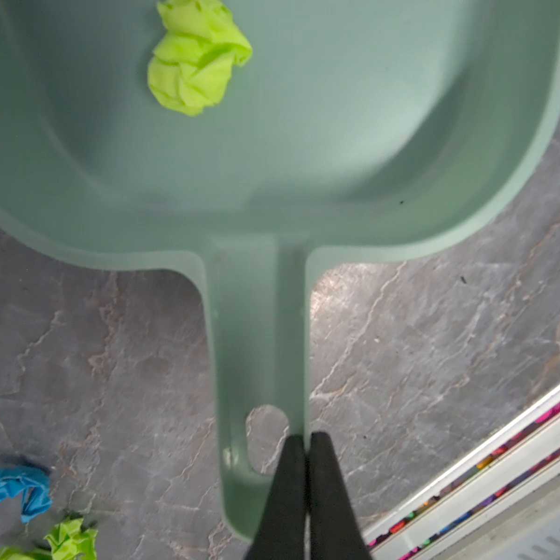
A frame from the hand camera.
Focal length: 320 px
Query: Quick one: lateral offset from the jaws to the dustpan at (331, 145)? Measure in cm. Round it. Answer in JSON. Count right as positive.
Result: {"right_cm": 1}
Query: State the up/down offset of the dustpan at (331, 145) from the gripper's pointing line in the gripper's frame. Measure in cm. Round it. Answer in JSON. Positive means up.
Result: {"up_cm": 8}
Query: What's the forward offset of the dustpan at (331, 145) from the fingertips along the tool axis? Measure in cm. Round it. Answer in JSON.
Result: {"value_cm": 4}
